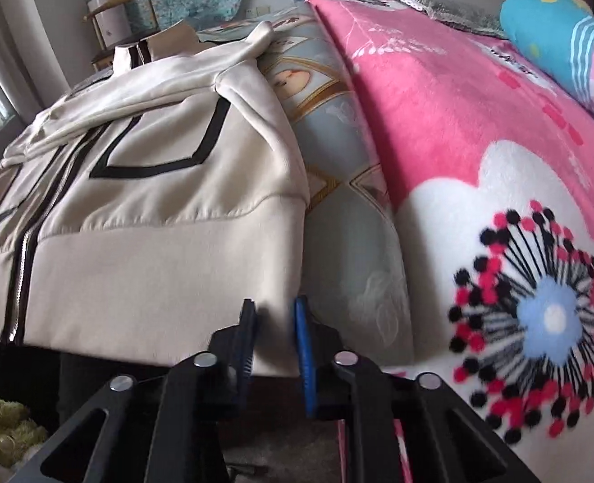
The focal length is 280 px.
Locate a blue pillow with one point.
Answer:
(546,37)

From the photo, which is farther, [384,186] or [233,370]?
[384,186]

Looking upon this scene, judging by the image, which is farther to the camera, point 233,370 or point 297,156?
point 297,156

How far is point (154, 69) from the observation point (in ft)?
1.01

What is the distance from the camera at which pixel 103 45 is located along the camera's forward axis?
104.2cm

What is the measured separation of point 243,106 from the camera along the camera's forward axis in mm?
204

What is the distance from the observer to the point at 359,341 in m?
0.12

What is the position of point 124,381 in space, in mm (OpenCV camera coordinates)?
(-47, 39, 59)

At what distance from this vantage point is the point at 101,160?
0.20 m

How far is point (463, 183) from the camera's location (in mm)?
156

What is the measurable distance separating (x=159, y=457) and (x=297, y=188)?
0.14 metres

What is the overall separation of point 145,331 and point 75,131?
312mm

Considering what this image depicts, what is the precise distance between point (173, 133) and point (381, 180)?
0.580 feet

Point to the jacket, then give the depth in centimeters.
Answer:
[150, 195], 17.0 centimeters

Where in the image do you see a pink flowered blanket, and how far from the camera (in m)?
(479, 131), 0.166 m

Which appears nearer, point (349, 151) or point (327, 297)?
point (327, 297)

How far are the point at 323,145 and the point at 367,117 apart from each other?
0.10m

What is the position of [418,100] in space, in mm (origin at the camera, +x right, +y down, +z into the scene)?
(112, -124, 209)

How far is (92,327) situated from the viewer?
4.77 inches

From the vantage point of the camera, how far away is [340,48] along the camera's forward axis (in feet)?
1.12
